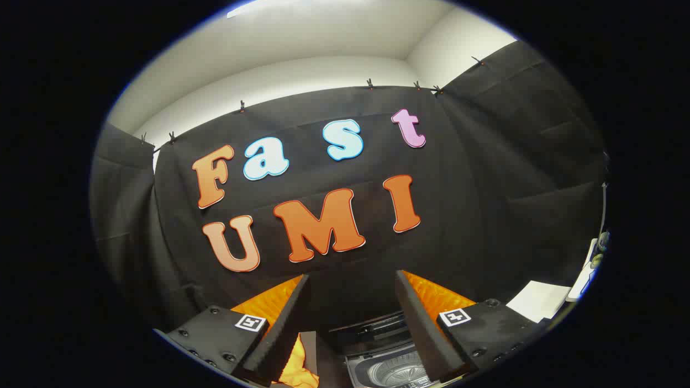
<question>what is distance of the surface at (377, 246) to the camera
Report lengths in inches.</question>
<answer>33.4 in</answer>
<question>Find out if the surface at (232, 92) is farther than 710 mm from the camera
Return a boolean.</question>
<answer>true</answer>
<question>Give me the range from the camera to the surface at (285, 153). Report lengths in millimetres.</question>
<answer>905 mm</answer>
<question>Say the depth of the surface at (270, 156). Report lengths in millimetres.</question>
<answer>894 mm</answer>
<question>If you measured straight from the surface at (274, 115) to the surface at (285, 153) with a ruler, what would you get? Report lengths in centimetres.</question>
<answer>33.3 cm</answer>
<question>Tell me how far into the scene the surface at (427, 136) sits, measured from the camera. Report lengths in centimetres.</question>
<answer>104.0 cm</answer>
